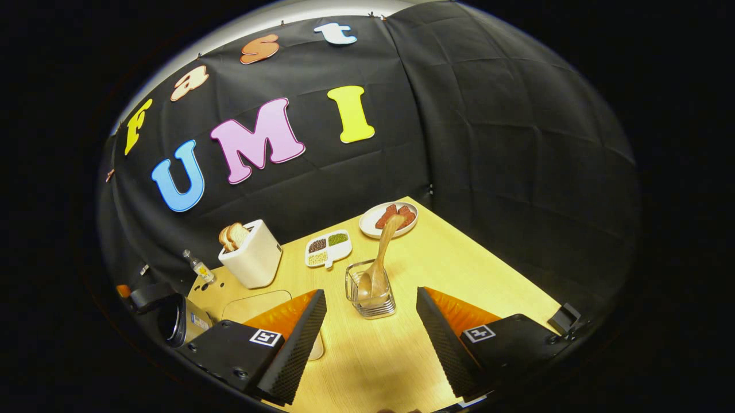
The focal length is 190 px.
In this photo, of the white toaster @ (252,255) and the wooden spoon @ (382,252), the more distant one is the white toaster.
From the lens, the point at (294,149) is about 26.4 in away.
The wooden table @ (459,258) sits 15.4 in from the camera.
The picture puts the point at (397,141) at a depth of 33.6 in.
